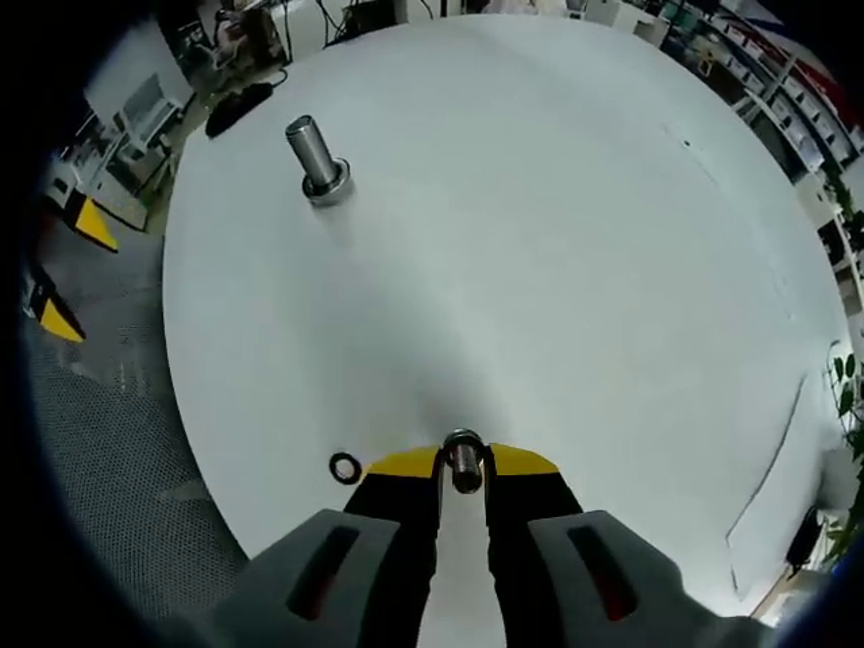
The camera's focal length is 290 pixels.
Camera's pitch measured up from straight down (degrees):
15
